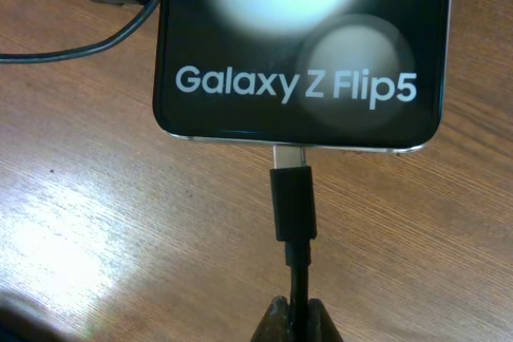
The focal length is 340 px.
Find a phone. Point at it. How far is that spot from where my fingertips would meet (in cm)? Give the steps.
Where the fingertips would meet: at (301, 314), depth ≈ 9.5 cm
Phone: at (308, 73), depth ≈ 8.3 cm
Forward = object depth − fingertip depth = 8.3 − 9.5 = -1.2 cm
Right of the fingertips ≈ 0.2 cm
Down from the fingertips ≈ -6.3 cm
Straight-line distance = √(forward² + right² + down²) = √((-1.2)² + 0.2² + (-6.3)²) = 6.4 cm
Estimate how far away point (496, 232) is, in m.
0.260
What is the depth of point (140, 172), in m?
0.311
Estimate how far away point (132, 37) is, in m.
0.311
